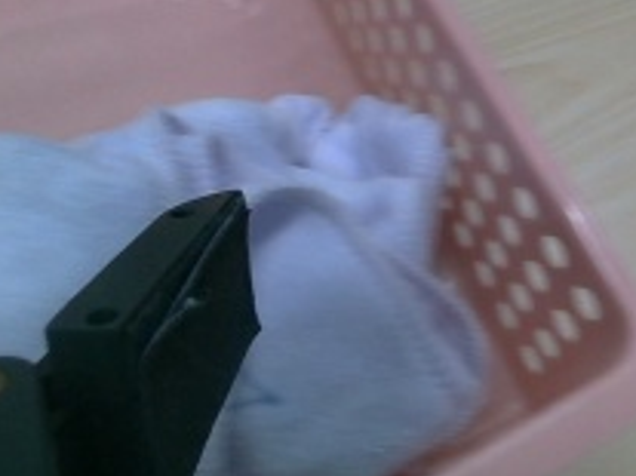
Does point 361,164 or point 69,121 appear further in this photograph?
point 69,121

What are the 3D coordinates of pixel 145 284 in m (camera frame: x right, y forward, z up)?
(-0.018, 0.074, -0.005)

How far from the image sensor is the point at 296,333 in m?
0.172

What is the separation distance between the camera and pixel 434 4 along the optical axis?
0.187 m

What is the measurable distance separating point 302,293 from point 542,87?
0.515ft

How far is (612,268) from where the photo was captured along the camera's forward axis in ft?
0.501

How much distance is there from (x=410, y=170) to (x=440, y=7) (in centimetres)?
5.1

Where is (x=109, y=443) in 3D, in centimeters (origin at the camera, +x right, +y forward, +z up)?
(-1.9, 6.9, -1.9)

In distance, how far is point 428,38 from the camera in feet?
0.646

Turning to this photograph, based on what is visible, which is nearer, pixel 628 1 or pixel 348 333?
pixel 348 333

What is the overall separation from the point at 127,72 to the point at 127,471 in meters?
0.235

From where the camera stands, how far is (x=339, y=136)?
22.8 cm

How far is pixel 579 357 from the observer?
17.5 centimetres

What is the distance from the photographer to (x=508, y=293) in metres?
0.202

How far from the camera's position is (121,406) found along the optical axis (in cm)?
6.7

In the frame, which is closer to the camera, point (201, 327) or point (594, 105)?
point (201, 327)

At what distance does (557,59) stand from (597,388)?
0.181 meters

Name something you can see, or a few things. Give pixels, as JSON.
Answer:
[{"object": "cloth", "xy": [78, 219]}]
